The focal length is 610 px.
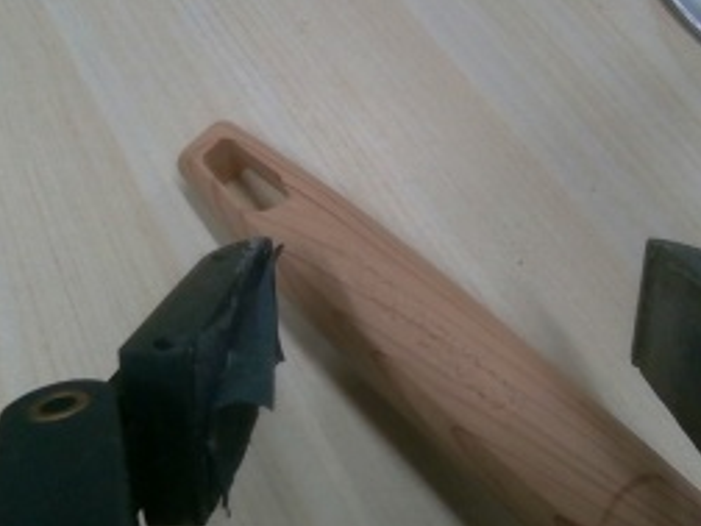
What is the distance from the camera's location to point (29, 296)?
13.1 cm

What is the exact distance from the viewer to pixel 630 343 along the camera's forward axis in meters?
0.121

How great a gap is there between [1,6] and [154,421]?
14.5cm

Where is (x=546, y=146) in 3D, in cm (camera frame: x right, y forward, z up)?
(4.7, 14.0, 2.8)

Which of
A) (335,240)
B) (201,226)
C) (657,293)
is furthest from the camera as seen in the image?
(201,226)

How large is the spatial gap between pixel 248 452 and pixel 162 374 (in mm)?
56

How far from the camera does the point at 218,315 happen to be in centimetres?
7.4

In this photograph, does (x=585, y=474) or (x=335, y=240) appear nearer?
(x=585, y=474)

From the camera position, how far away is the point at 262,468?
4.54 inches

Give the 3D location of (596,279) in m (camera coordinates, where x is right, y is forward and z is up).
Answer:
(0.053, 0.127, -0.004)

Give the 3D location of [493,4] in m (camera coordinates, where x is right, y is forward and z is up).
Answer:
(0.039, 0.158, 0.070)

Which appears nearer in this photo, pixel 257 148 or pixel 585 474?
pixel 585 474

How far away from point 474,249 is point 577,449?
50 mm

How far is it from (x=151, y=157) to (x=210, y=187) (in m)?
0.024

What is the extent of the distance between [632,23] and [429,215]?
0.082 metres

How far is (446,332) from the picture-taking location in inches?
4.09

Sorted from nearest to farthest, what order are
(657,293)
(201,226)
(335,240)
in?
(657,293)
(335,240)
(201,226)

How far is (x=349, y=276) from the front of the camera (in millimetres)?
112

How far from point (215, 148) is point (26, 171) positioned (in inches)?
1.83

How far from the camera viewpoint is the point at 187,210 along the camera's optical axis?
0.137 metres

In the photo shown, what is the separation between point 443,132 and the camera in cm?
14.2

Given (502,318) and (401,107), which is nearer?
(502,318)

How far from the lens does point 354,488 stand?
0.372ft
